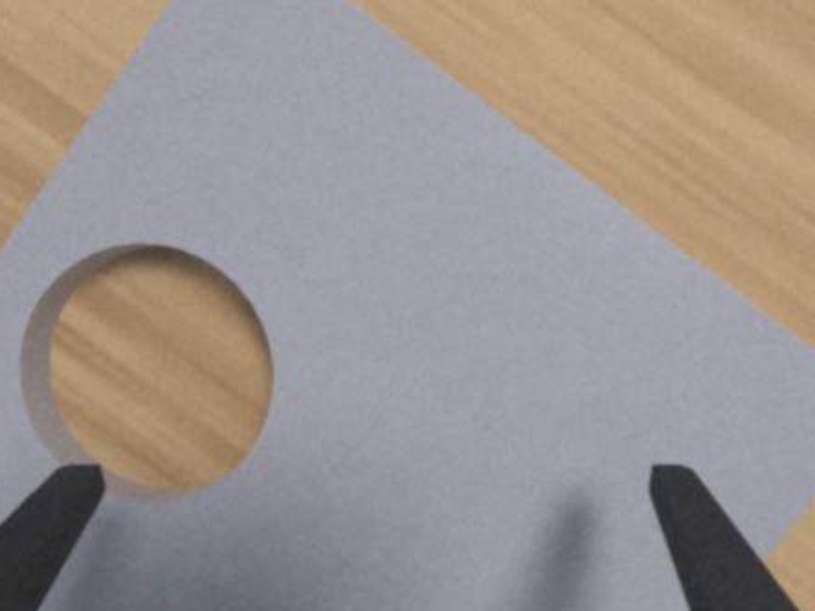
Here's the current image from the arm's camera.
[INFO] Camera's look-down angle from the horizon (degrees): 83°
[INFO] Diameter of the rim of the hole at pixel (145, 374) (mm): 50 millimetres
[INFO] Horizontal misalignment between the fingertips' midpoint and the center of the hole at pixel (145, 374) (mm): 51 millimetres
